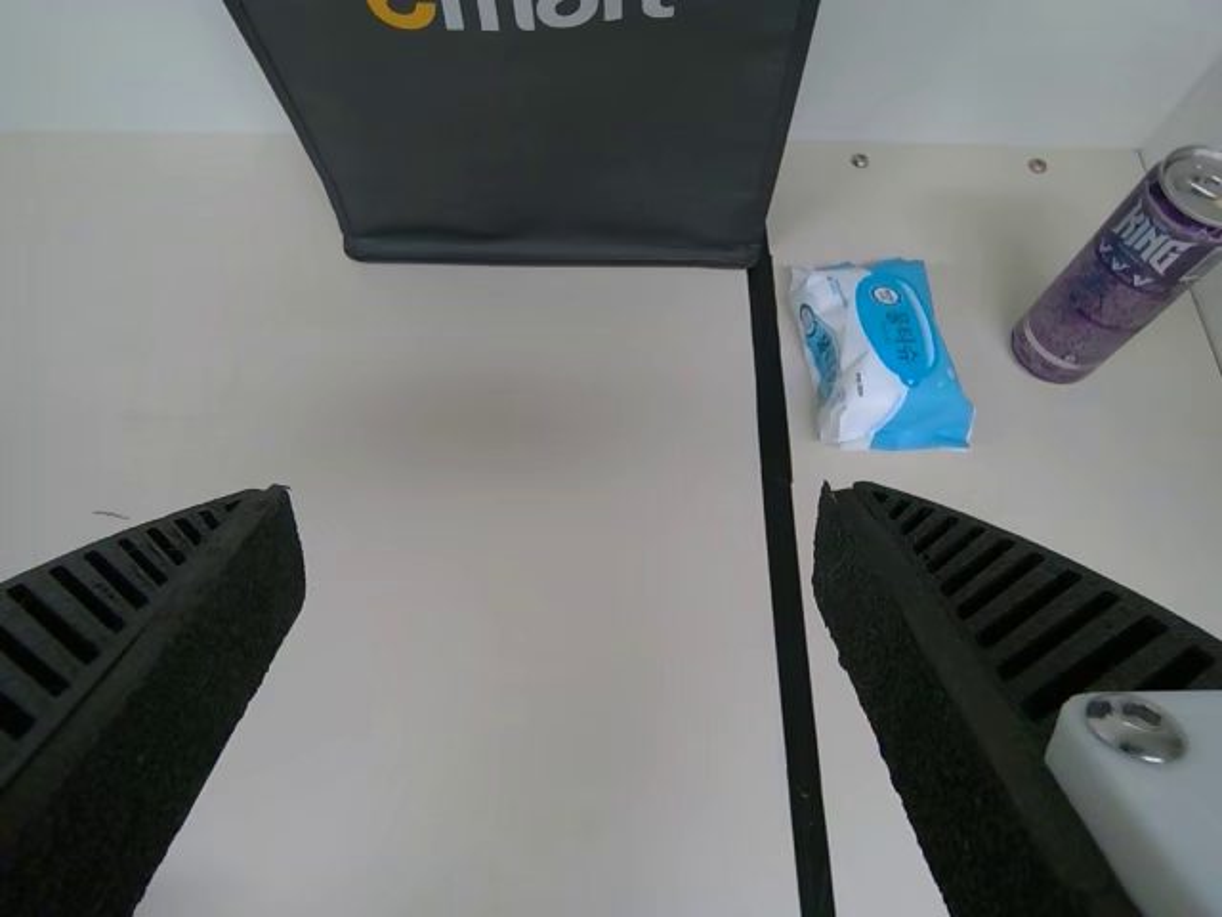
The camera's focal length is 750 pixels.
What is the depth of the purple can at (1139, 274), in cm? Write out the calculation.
True size ≈ 5.2 cm
Edge pixels: (1097, 237), (1169, 300)
Size in pixels = √((1169 − 1097)² + (300 − 237)²) = 96 px
Distance from the camera = focal length × true size / size in pixels = 750 × 5.2 / 96 = 40.6 cm
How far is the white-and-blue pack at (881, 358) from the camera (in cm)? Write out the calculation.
True size ≈ 12.0 cm
Edge pixels: (862, 265), (901, 448)
Size in pixels = √((901 − 862)² + (448 − 265)²) = 187 px
Distance from the camera = focal length × true size / size in pixels = 750 × 12.0 / 187 = 48.1 cm
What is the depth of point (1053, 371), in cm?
49.0
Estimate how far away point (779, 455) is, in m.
0.477
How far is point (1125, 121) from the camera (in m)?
0.579
